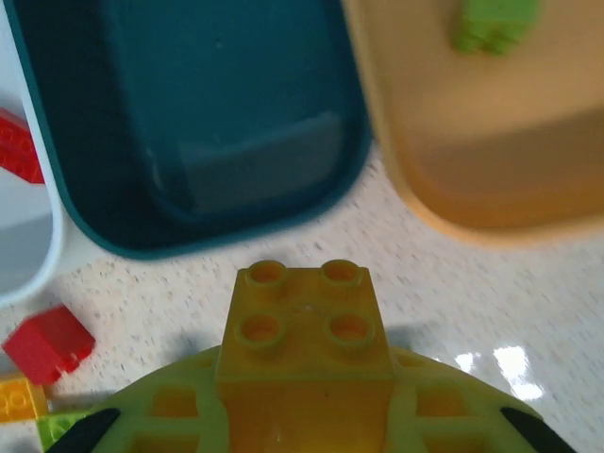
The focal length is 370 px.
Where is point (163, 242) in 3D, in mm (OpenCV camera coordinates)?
(-76, 6, 201)

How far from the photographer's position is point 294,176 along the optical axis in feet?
0.74

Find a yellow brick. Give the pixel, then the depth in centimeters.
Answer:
(307, 326), 7.0 centimeters

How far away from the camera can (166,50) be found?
23.5cm

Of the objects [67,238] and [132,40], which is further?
[132,40]

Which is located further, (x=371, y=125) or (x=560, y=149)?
(x=560, y=149)

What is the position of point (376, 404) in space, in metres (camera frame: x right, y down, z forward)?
(0.012, 0.029, 0.062)

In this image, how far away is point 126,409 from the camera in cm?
6.2

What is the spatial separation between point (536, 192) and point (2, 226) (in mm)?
360

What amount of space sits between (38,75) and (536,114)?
10.32 inches

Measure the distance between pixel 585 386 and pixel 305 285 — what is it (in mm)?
222

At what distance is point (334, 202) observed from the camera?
6.38 inches

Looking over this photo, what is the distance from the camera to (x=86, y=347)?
0.26m

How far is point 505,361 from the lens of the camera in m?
0.22

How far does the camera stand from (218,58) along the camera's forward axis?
22.9 centimetres

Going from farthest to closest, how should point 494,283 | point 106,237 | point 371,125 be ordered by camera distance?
point 494,283 → point 106,237 → point 371,125

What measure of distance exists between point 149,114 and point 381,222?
0.541 feet

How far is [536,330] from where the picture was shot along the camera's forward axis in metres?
0.21
